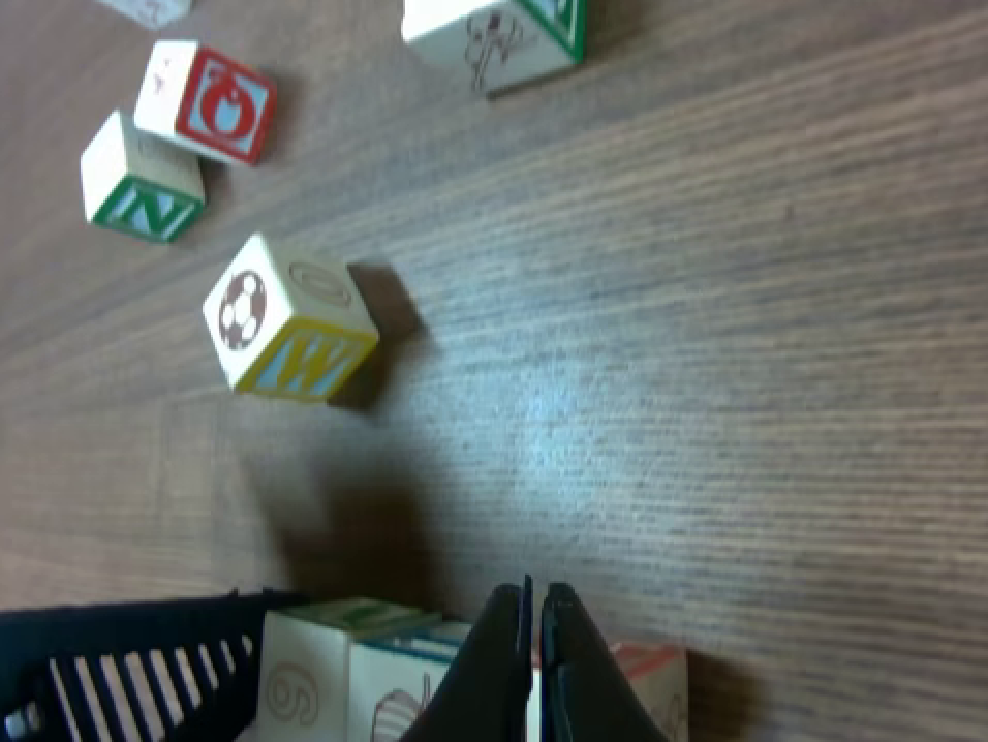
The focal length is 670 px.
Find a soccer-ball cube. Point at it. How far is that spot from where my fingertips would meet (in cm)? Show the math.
Where the fingertips would meet: at (533, 614), depth ≈ 9.5 cm
Soccer-ball cube: at (296, 337), depth ≈ 16.6 cm
Ahead = object depth - fingertip depth = 16.6 - 9.5 = 7.1 cm
Right of the fingertips ≈ -5.9 cm
Down from the fingertips ≈ -4.2 cm
Total distance = sqrt(ahead^2 + right^2 + down^2) = sqrt(7.1^2 + (-5.9)^2 + (-4.2)^2) = 10.1 cm
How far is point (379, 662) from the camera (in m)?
0.128
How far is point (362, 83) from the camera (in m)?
0.205
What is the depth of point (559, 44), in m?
0.150
